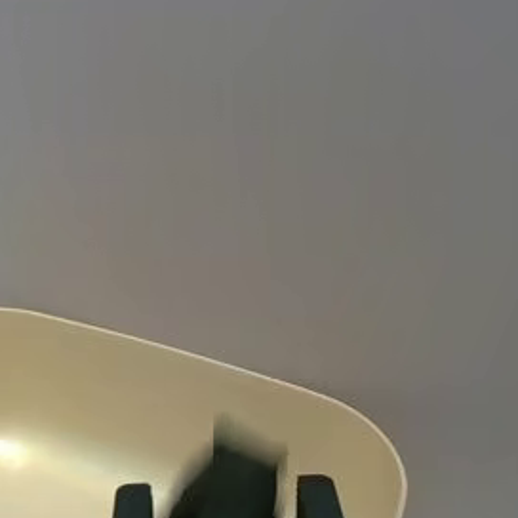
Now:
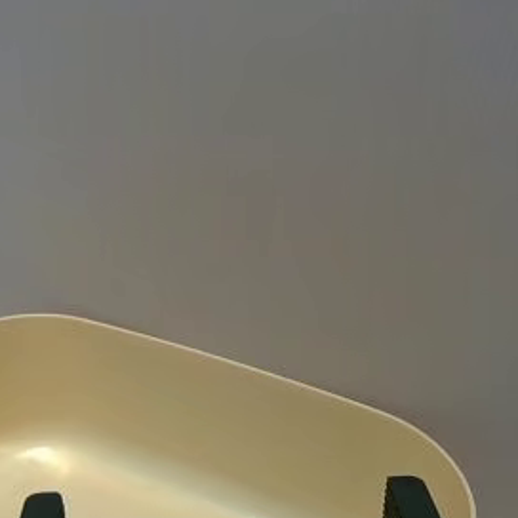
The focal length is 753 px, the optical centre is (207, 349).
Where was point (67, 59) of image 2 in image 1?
[15, 56]
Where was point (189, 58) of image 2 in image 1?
[130, 53]
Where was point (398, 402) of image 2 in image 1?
[338, 385]
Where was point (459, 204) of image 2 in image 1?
[386, 189]
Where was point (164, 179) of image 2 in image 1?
[110, 171]
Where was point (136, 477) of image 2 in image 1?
[89, 467]
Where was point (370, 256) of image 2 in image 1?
[305, 241]
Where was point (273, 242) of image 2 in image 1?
[214, 231]
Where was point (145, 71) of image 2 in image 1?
[89, 66]
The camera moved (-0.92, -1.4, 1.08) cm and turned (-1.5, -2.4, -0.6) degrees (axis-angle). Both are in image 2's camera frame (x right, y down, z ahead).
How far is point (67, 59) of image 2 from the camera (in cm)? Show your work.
Match in image 1: (15, 56)
Lens distortion: small
Corrected for the turn = (15, 56) rotated by (1.5, 2.4, 0.6) degrees = (50, 34)
Disparity in y = 34 - 59 = -25 px
Pixels from centre = 34 - 349 = -315 px
Depth = (focal length · move down - pixels from centre · move ahead) / disparity = (753 · (-1.4) - (-315) · 1.08) / (-25) = (-1054.2 - (-340.2)) / (-25) = -714 / (-25) = 28.6 cm
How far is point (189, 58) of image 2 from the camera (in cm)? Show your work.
Match in image 1: (130, 53)
Lens distortion: small
Corrected for the turn = (130, 53) rotated by (1.5, 2.4, 0.6) degrees = (164, 30)
Disparity in y = 30 - 58 = -28 px
Pixels from centre = 30 - 349 = -319 px
Depth = (focal length · move down - pixels from centre · move ahead) / disparity = (753 · (-1.4) - (-319) · 1.08) / (-28) = (-1054.2 - (-344.52)) / (-28) = -709.68 / (-28) = 25.3 cm
